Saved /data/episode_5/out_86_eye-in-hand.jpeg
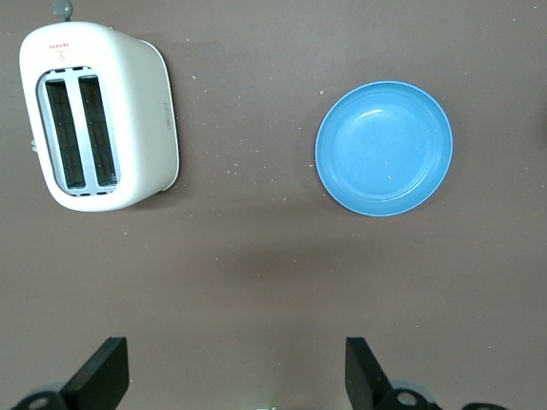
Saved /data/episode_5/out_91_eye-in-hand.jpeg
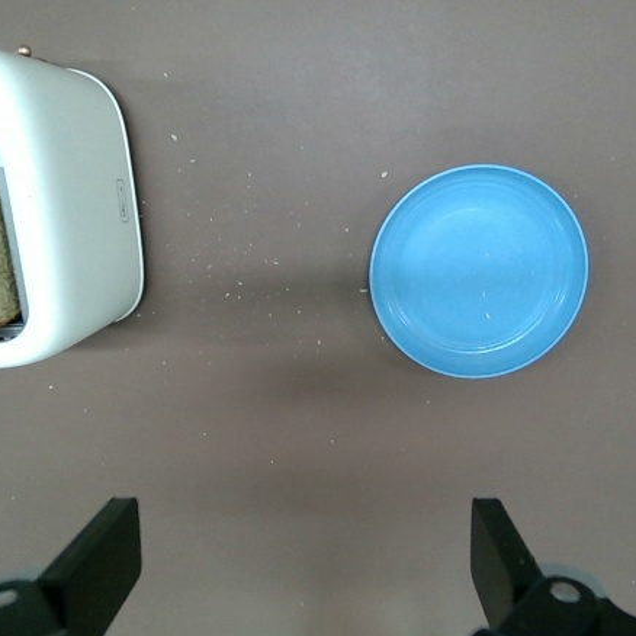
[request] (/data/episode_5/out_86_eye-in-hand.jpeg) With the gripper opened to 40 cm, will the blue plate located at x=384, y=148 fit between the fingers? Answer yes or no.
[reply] yes
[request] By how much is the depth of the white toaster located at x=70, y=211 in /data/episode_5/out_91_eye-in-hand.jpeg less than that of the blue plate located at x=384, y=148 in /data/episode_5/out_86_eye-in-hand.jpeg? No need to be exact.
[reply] 16 cm
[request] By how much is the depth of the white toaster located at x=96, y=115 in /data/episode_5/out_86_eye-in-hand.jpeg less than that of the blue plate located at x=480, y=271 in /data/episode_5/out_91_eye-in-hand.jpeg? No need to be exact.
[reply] 8 cm
